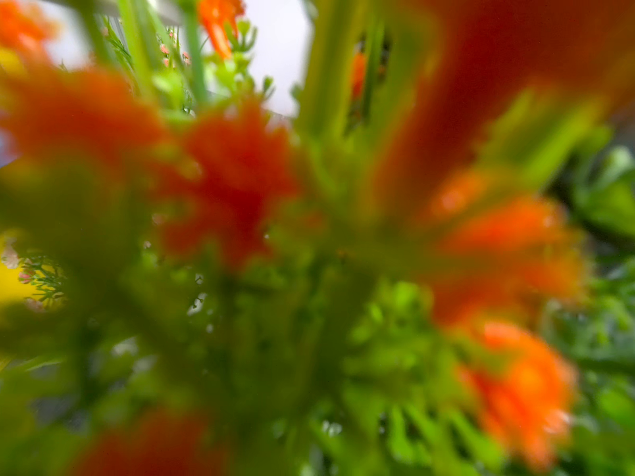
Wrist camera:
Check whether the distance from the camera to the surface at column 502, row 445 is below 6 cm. Yes.
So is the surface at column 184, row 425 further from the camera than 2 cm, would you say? Yes.
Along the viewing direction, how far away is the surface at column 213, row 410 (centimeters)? 3.3 cm.
